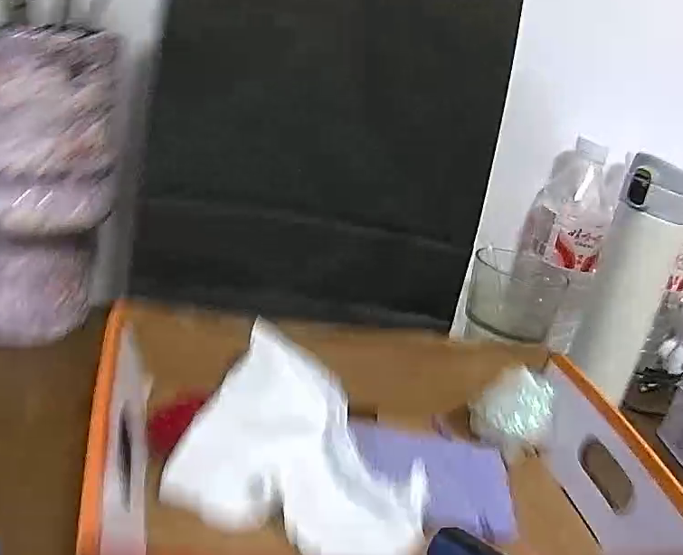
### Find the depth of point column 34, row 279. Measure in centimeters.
45.9 centimeters

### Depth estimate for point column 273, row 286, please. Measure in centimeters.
49.5 centimeters

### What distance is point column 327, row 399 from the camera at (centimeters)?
38.3 centimeters

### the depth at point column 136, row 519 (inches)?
11.8 inches

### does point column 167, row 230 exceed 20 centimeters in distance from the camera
yes

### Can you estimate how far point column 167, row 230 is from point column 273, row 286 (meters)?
0.088 meters

